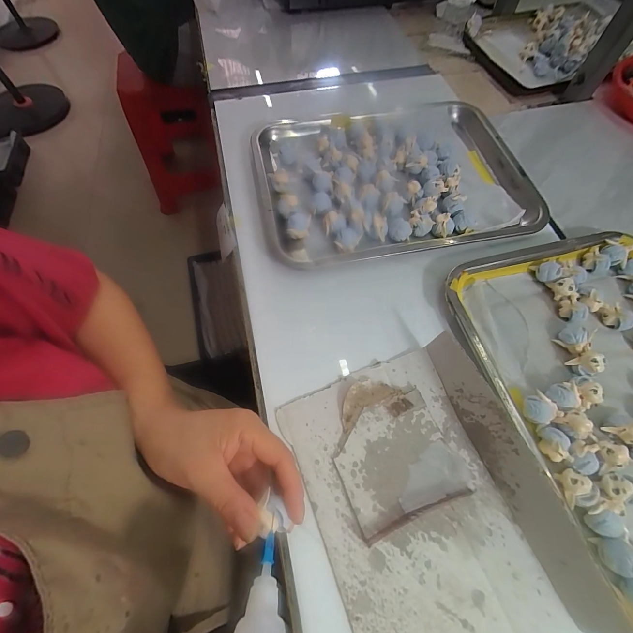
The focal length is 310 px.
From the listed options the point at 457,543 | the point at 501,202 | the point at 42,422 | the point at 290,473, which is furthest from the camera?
the point at 501,202

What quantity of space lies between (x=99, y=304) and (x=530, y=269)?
47.2 centimetres

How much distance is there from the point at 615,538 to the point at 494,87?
69.0cm

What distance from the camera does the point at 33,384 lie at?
0.186 meters

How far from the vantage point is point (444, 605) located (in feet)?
0.781

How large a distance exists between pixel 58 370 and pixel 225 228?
0.253 meters

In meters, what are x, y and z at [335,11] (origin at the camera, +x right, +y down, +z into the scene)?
(0.048, -0.761, 0.781)

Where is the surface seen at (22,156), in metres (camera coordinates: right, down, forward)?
(-1.475, -0.801, 1.567)

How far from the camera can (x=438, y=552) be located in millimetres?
253

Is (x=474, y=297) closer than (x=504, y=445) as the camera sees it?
No

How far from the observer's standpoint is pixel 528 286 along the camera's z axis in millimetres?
367

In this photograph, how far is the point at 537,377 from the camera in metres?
0.317

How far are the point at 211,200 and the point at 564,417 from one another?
149.4 centimetres

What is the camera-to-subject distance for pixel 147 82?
1200 millimetres

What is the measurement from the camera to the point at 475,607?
9.37 inches

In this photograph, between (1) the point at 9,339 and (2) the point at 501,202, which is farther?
(2) the point at 501,202

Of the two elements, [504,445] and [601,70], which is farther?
[601,70]

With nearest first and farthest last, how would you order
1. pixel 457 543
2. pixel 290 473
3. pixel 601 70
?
pixel 290 473
pixel 457 543
pixel 601 70

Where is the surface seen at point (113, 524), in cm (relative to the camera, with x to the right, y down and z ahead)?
(-12.4, 12.7, 19.1)

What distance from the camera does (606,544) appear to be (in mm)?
250

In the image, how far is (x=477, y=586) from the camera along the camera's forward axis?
244mm

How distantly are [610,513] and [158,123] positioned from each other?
181.9 cm
